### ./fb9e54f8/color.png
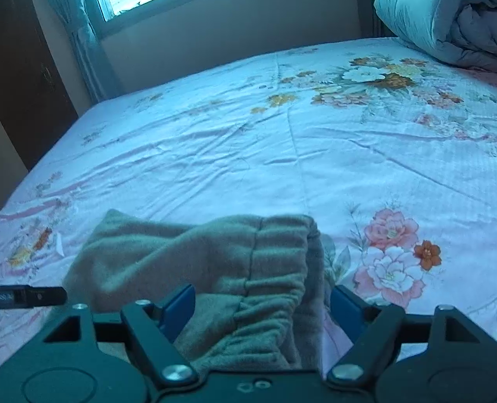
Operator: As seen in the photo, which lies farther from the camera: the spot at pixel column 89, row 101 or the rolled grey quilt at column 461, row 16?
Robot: the spot at pixel column 89, row 101
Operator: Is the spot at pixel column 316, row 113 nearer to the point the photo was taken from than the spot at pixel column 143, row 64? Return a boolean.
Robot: true
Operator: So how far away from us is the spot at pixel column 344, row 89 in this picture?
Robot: 23.3 inches
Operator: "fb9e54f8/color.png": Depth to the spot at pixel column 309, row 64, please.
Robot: 33.2 inches
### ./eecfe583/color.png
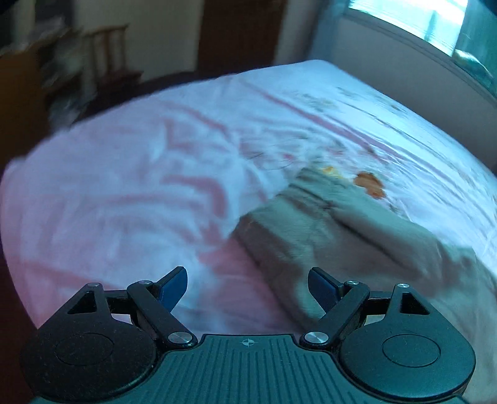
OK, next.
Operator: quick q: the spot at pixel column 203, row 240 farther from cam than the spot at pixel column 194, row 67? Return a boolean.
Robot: false
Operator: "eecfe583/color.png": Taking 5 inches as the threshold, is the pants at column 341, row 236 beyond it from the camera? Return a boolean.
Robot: true
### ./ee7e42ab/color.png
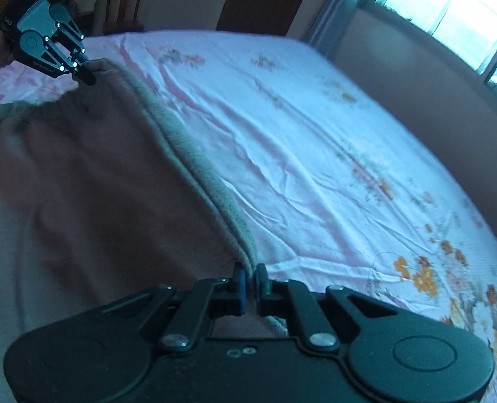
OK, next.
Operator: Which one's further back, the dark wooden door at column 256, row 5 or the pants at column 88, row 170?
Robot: the dark wooden door
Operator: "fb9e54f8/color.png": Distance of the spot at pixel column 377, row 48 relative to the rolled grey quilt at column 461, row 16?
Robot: 16.1 inches
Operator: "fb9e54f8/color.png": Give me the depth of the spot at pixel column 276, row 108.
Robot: 23.4 inches
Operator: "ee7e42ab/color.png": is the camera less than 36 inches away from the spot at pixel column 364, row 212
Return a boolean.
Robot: true
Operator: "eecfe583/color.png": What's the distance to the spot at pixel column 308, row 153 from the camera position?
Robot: 13.7 inches
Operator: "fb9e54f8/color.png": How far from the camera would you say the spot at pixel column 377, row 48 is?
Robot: 35.1 inches
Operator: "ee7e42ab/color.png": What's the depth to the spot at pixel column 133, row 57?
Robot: 18.5 inches
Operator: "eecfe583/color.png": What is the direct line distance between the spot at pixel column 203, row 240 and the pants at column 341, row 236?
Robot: 4.9 inches
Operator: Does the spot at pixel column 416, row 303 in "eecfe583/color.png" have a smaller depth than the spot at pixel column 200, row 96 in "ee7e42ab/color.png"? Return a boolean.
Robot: true
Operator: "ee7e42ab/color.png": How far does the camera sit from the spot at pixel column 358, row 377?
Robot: 1.6 inches
